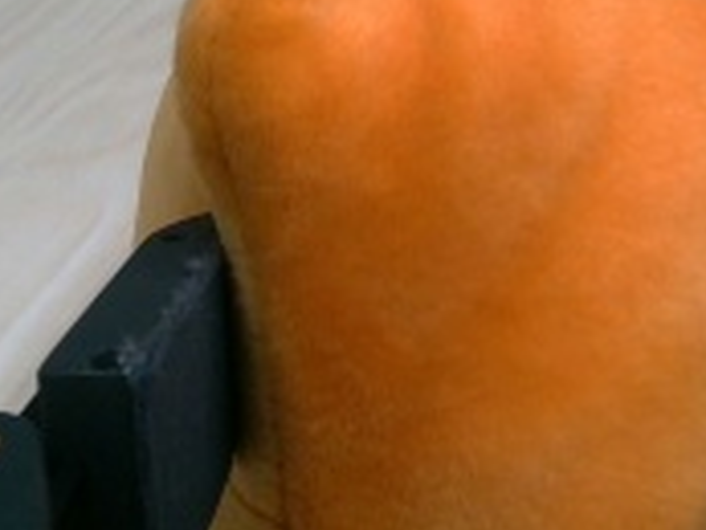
What's the depth to the plush at <503, 230>? No need to be exact. Answer in a sentence. Looking through the camera, the plush at <503, 230> is about 8 centimetres away.
If I'm looking through this camera, how far away is pixel <536, 483>? No need to be exact. Answer in a sentence. Judging by eye, pixel <536, 483> is 8 centimetres from the camera.
Find the real distance, not the image one, between pixel <291, 328> and pixel <91, 479>. No need to be exact. Answer in a sentence. The straight-line distance between pixel <291, 328> and pixel <91, 479> is 2 centimetres.
What's the z-distance of pixel <430, 234> from the camera? No need to be exact. Answer in a sentence. The estimated depth of pixel <430, 234> from the camera is 8 centimetres.
Checking: how far is pixel <91, 479> from my camera right now? No need to be exact. Answer in a sentence. The distance between the lens and pixel <91, 479> is 7 centimetres.
